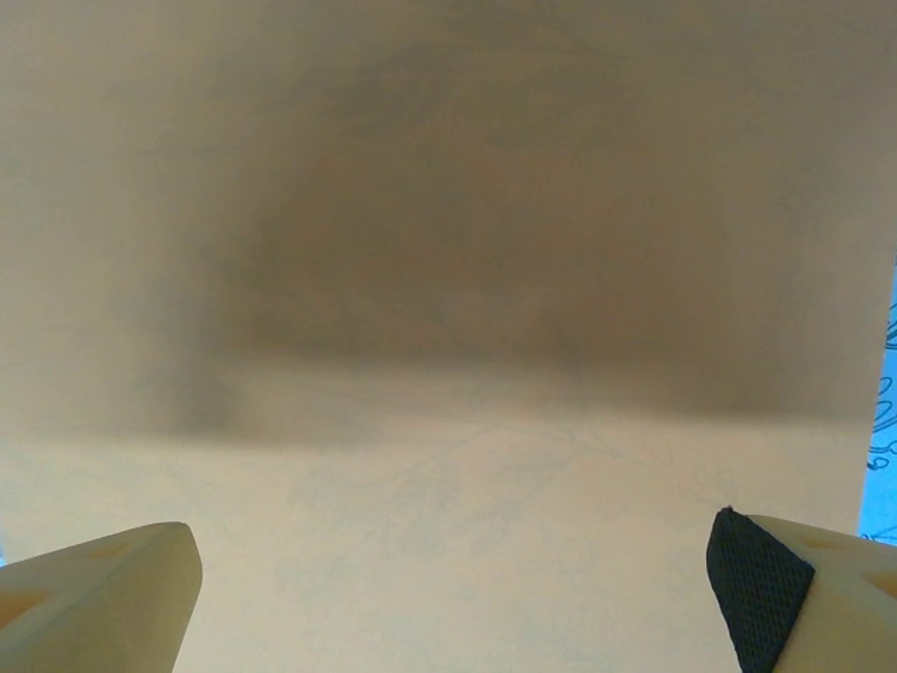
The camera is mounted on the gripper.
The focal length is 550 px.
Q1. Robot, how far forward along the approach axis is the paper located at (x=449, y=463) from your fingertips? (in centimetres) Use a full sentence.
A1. The paper located at (x=449, y=463) lies ahead of the gripper tips, along the gripper axis, by 2.8 cm.

